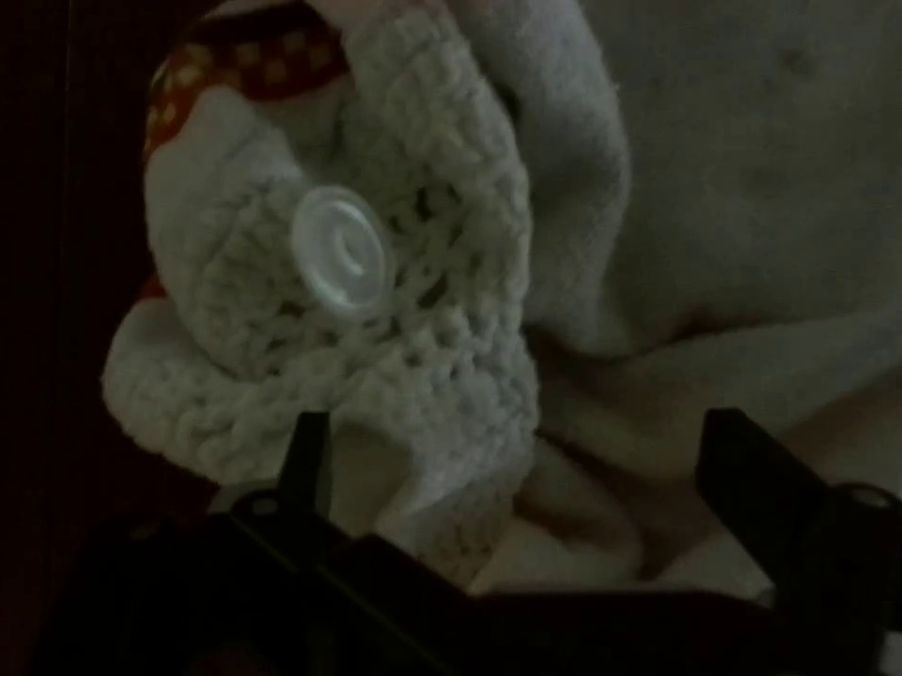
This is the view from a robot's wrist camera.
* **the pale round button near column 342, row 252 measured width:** 0.9 in
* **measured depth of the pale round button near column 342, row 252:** 6.4 in
